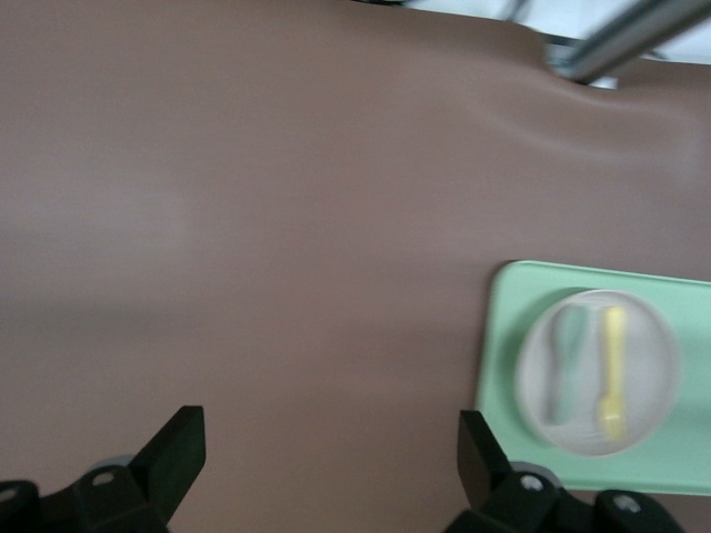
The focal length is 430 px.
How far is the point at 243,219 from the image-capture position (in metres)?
0.459

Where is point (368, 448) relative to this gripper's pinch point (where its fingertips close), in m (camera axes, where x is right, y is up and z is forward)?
(0.021, -0.139, 0.324)

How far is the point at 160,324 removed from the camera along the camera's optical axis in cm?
45.5

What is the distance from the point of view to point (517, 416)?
50.0 centimetres

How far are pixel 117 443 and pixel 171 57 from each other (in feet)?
1.349

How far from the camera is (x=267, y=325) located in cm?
46.8

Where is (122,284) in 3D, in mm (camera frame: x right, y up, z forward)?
(-248, -14, 449)

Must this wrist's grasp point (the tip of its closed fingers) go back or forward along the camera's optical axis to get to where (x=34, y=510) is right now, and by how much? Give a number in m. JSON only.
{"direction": "back", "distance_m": 0.064}

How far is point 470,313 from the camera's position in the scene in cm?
49.4

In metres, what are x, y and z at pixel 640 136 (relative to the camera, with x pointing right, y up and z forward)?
(0.334, 0.160, 0.506)

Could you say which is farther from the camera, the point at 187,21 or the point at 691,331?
the point at 691,331

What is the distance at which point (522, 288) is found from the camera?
494 mm

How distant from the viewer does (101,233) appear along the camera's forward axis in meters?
0.443

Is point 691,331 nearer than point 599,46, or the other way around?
point 599,46

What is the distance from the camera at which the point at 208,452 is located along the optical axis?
0.468m

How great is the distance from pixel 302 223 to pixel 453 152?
0.186 metres

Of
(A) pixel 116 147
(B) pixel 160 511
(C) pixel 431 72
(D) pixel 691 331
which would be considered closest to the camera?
(B) pixel 160 511

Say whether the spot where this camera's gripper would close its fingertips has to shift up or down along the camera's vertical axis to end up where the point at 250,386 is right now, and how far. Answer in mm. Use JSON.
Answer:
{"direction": "down", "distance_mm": 64}

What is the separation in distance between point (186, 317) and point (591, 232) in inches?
18.55

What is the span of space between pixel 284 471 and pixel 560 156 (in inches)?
18.78

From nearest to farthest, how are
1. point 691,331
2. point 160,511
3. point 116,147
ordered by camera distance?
point 160,511 < point 116,147 < point 691,331

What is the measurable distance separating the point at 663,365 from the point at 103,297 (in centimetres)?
63.9

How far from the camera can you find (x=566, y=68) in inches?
19.23

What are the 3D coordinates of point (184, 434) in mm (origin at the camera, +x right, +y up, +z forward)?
(-55, -52, 136)

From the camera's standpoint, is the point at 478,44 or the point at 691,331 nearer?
the point at 478,44

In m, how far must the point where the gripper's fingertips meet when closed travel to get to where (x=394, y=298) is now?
0.324

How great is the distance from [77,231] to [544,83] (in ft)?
1.752
